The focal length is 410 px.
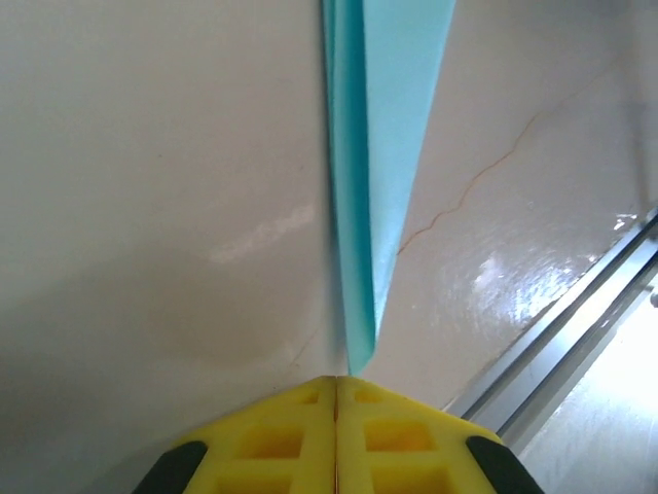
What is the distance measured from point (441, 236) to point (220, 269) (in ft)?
0.229

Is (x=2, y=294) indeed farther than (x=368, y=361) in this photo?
No

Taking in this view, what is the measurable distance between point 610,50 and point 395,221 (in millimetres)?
134

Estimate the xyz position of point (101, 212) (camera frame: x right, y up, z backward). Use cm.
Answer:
(-3.8, 0.6, -6.7)

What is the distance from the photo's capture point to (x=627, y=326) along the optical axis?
0.254m

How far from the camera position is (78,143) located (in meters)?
0.063

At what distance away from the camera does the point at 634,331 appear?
0.265 meters

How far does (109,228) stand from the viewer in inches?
2.70

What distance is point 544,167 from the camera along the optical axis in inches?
5.96

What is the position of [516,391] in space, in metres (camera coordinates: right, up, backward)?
(0.083, -0.065, -0.179)

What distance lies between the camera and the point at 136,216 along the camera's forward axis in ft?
0.232

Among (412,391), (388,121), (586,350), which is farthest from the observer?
(586,350)

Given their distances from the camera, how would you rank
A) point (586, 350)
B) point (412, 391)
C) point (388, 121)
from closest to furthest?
point (388, 121) < point (412, 391) < point (586, 350)

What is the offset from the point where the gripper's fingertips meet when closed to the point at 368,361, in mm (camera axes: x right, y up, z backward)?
(9, 4, -16)

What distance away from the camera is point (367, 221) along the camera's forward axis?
10.0 centimetres

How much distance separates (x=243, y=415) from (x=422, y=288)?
6.8 centimetres

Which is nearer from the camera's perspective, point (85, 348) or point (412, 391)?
point (85, 348)

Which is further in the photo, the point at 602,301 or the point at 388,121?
the point at 602,301

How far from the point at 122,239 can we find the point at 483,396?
147 mm

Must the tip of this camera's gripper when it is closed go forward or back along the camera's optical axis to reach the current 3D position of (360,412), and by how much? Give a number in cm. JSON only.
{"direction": "back", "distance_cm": 2.0}

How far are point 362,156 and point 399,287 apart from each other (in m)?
0.041

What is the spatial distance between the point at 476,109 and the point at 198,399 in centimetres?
10.8

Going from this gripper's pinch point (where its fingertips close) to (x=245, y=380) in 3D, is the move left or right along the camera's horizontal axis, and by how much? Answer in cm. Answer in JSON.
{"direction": "left", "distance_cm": 2.1}

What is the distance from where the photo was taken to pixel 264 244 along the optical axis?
0.286 feet

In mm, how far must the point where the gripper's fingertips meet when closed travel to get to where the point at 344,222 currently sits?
41

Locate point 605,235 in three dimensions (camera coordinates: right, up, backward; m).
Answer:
(0.139, 0.006, -0.203)

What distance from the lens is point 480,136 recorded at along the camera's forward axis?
0.407 feet
